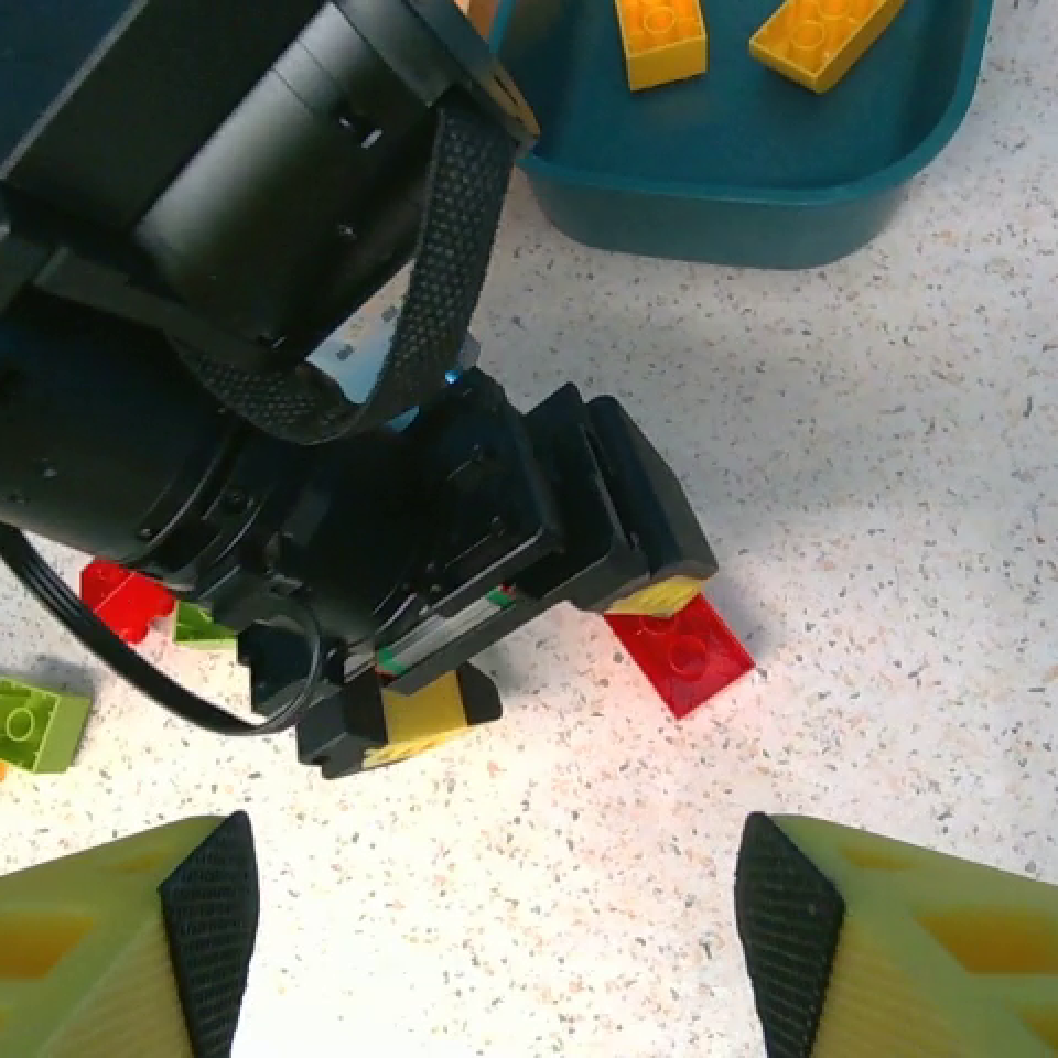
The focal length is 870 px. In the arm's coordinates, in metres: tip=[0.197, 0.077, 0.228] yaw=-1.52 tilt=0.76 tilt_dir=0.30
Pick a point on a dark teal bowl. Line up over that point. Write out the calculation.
Dark teal bowl: at (728, 166)
Going straight down, the gripper lands at: (639, 802)
Gap right in the picture ≈ 0.048 m
Gap up in the picture ≈ 0.245 m
Picture right, in the arm's axes = (cos(yaw), sin(yaw)) = (cos(-1.52), sin(-1.52)) = (0.051, -0.999)
Picture up, in the arm's axes = (-sin(yaw), cos(yaw)) = (0.999, 0.051)
Move = gap right × picture right + gap up × picture up = 0.048 × (0.051, -0.999) + 0.245 × (0.999, 0.051) = (0.247, -0.035) m
Goal = tip + move = (0.197, 0.077) + (0.247, -0.035) = (0.444, 0.042) m
Distance to move = √(0.247² + (-0.035)²) = 0.249 m
Already lined up (within 0.02 m)? 0.249 ≥ 0.02, so no
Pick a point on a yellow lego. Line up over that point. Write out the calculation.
Yellow lego: at (812, 42)
Going straight down, the gripper lands at: (639, 802)
Gap right in the picture ≈ 0.082 m
Gap up in the picture ≈ 0.280 m
Picture right, in the arm's axes = (cos(yaw), sin(yaw)) = (cos(-1.52), sin(-1.52)) = (0.051, -0.999)
Picture up, in the arm's axes = (-sin(yaw), cos(yaw)) = (0.999, 0.051)
Move = gap right × picture right + gap up × picture up = 0.082 × (0.051, -0.999) + 0.280 × (0.999, 0.051) = (0.284, -0.068) m
Goal = tip + move = (0.197, 0.077) + (0.284, -0.068) = (0.481, 0.009) m
Distance to move = √(0.284² + (-0.068)²) = 0.292 m
Already lined up (within 0.02 m)? 0.292 ≥ 0.02, so no
